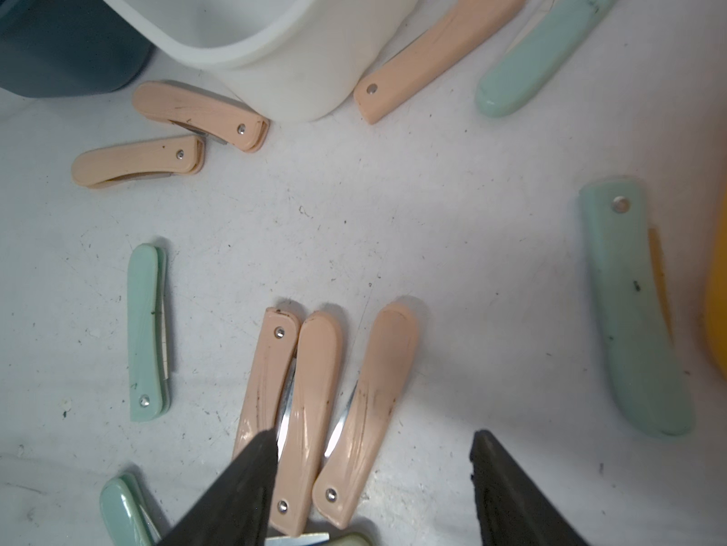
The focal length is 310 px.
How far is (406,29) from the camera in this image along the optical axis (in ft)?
0.538

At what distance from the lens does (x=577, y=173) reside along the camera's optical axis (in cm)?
13.5

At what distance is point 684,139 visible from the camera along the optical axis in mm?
125

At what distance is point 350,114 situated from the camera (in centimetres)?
17.0

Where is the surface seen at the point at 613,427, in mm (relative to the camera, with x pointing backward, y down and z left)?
(-121, 59, -102)

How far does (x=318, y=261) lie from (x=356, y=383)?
0.203ft

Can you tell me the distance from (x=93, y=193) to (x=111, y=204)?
2.0 cm

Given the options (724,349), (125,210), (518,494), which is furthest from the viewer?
(125,210)

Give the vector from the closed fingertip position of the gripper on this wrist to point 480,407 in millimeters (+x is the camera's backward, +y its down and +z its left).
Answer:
(-40, 6, -48)

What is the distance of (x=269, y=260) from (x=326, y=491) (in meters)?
0.111

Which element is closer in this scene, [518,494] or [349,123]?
[518,494]

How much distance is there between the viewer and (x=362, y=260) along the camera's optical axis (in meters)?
0.159

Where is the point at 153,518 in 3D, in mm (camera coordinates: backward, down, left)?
(-177, 129, 118)

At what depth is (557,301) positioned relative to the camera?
5.20 inches

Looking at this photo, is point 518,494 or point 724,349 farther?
point 724,349

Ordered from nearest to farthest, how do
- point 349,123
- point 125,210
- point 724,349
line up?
1. point 724,349
2. point 349,123
3. point 125,210

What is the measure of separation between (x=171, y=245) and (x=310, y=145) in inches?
4.15

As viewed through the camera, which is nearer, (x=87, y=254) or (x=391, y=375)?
(x=391, y=375)

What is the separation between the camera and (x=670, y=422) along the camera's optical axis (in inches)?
4.28

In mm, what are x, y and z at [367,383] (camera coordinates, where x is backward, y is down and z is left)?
(-142, 48, -2)

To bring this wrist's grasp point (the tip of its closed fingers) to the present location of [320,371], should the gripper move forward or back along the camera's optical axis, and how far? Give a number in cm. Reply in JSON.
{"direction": "forward", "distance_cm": 5.4}

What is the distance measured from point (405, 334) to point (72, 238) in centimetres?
24.2

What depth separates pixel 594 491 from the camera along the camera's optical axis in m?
0.121

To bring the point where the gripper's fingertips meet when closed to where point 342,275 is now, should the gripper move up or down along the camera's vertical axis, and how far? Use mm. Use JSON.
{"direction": "up", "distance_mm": 49}

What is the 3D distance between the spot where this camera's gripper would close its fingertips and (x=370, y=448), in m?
0.049

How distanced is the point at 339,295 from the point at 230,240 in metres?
0.075

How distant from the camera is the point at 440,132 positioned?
0.155 m
